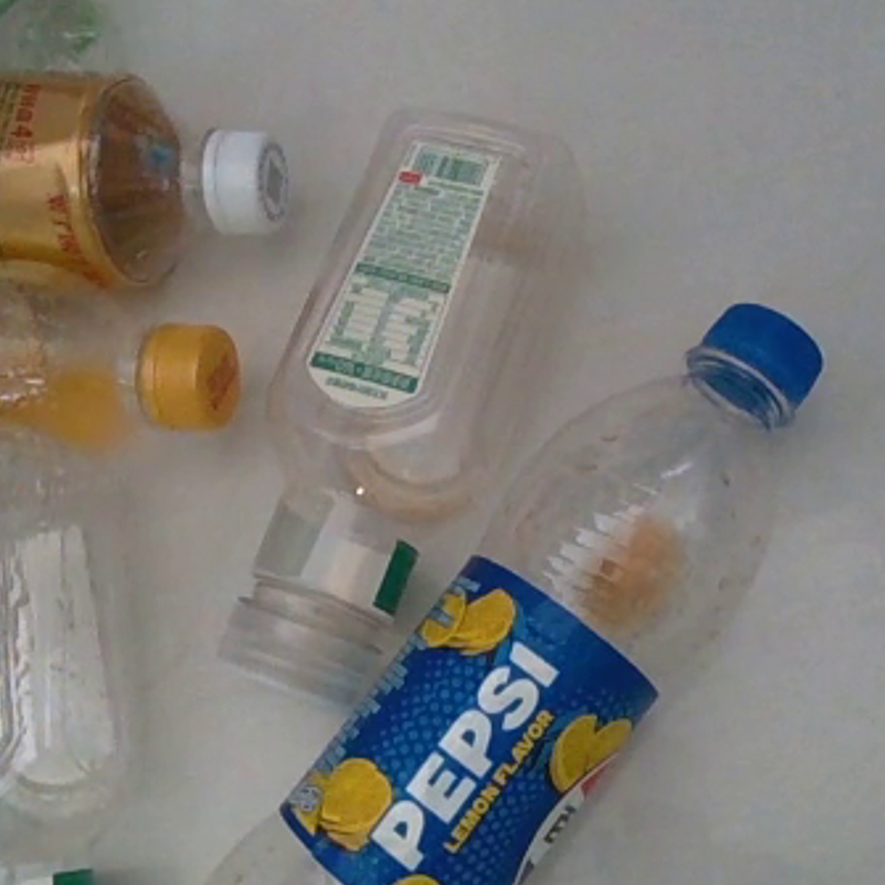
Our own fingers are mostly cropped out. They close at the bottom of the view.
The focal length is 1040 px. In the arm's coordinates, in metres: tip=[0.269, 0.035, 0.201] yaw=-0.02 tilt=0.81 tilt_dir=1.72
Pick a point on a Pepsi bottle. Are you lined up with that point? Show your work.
Pepsi bottle: pixel (490, 746)
Where the gripper would land if lowered straight down: (578, 867)
Gap right in the image ~ -0.015 m
Gap up in the image ~ 0.025 m
Image right, in the arm's axes = (cos(yaw), sin(yaw)) = (cos(-0.02), sin(-0.02)) = (1.000, -0.020)
Image up, in the arm's axes = (-sin(yaw), cos(yaw)) = (0.020, 1.000)
Move = gap right * image right + gap up * image up = -0.015 * (1.000, -0.020) + 0.025 * (0.020, 1.000) = (-0.014, 0.025) m
Target = tip + move = (0.269, 0.035) + (-0.014, 0.025) = (0.255, 0.060) m
Distance to move = sqrt((-0.014)**2 + 0.025**2) = 0.029 m
Lined up (within 0.02 m)? 0.029 >= 0.02, so no
